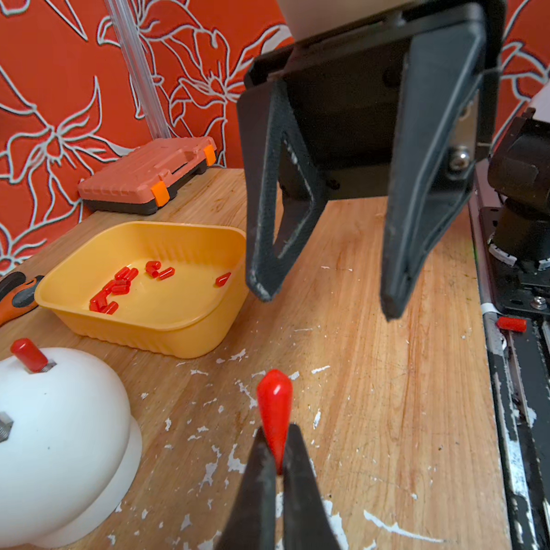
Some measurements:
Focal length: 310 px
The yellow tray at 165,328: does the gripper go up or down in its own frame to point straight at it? down
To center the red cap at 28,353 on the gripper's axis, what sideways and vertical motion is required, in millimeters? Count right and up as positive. -161, -49
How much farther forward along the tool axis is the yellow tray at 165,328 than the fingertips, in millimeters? 170
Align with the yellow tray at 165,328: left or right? left
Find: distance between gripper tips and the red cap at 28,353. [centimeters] 19.1
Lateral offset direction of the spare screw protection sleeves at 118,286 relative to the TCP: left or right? left
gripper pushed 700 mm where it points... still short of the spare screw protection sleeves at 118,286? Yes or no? no
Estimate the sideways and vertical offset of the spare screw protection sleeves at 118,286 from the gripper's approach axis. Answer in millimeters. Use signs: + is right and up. -224, -131
